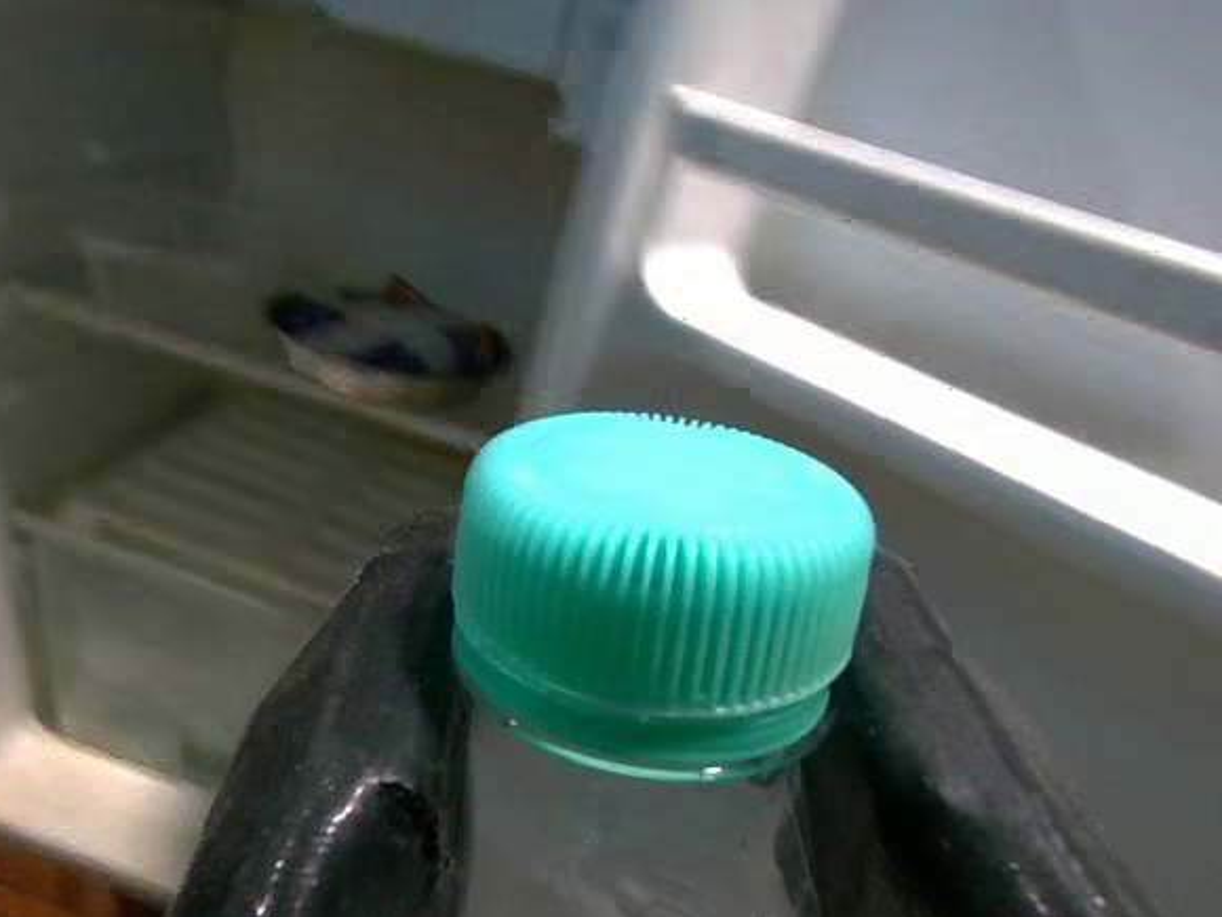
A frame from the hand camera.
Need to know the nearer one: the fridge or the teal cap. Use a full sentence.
Of the fridge and the teal cap, the one in front from the camera's view is the teal cap.
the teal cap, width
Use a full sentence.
The breadth of the teal cap is about 3.1cm.
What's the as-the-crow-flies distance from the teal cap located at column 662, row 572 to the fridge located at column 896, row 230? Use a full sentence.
The distance from the teal cap located at column 662, row 572 to the fridge located at column 896, row 230 is 15.9cm.
